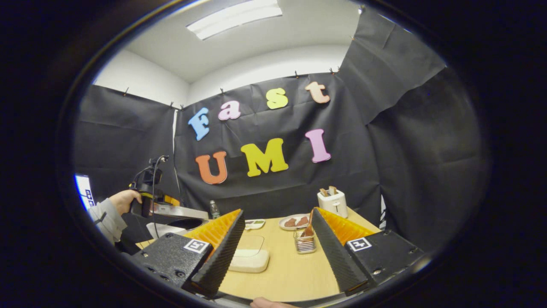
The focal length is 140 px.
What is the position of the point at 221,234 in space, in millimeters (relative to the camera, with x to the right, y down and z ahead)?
(-45, 75, 93)

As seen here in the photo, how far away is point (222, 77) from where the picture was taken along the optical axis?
1708 mm

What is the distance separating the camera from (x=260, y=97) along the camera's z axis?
1.22 m

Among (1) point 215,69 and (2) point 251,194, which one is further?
(1) point 215,69

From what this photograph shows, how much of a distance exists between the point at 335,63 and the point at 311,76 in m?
0.73

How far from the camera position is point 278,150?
3.652ft

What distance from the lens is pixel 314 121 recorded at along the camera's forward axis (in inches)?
43.93

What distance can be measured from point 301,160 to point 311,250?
2.601 ft

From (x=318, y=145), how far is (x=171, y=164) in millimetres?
1336

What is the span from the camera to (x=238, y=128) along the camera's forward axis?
1.17 metres

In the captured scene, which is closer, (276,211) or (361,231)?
(361,231)

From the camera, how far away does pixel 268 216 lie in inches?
41.30

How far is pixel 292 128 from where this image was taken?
43.73 inches

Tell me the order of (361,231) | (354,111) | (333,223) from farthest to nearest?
(354,111)
(333,223)
(361,231)

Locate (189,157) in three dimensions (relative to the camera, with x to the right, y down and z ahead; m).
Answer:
(-0.814, 0.004, 1.129)

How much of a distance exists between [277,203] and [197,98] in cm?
202.9

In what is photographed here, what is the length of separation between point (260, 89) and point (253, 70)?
30.42 inches

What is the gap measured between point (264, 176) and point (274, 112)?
641 millimetres

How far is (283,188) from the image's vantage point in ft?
3.50

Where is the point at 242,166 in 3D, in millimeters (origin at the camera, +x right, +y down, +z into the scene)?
(-264, 88, 1117)

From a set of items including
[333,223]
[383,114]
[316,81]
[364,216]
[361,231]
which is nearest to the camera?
[361,231]

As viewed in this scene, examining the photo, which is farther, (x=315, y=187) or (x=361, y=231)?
(x=315, y=187)

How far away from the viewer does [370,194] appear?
0.92 m
